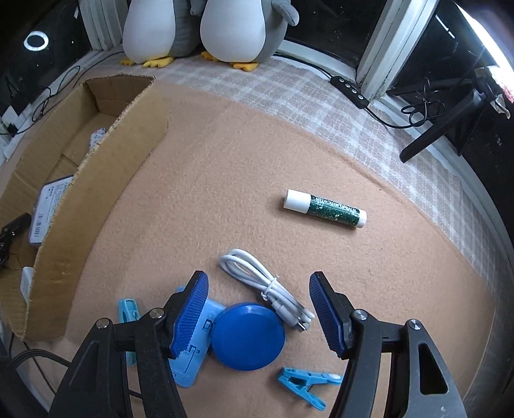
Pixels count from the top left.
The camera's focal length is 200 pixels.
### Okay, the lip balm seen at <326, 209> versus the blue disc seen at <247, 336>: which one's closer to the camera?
The blue disc.

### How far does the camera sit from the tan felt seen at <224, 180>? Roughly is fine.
Roughly 6 inches.

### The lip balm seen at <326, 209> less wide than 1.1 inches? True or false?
True.

